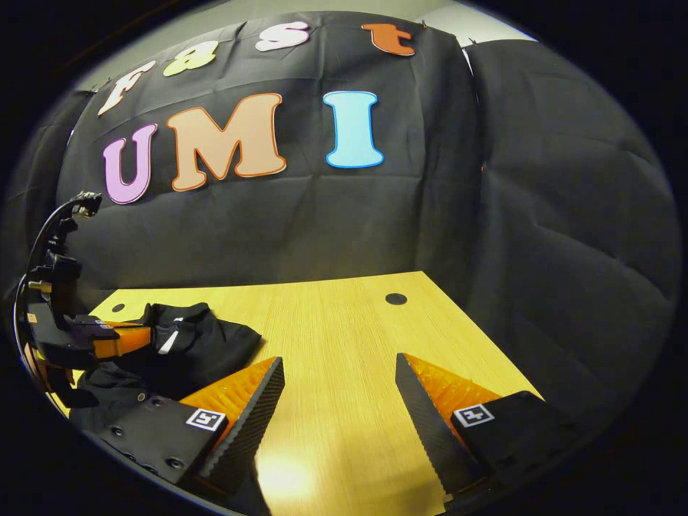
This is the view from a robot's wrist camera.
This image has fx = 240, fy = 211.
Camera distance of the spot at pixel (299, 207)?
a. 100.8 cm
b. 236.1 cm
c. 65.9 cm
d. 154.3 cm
c
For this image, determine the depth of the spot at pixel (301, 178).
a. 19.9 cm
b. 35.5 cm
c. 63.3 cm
c
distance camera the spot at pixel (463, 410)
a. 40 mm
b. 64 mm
b
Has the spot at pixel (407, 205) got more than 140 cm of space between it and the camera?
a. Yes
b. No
b
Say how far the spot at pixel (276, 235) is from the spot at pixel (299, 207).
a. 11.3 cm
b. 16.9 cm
a
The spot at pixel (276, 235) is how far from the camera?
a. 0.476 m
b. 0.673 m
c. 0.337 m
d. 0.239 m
b
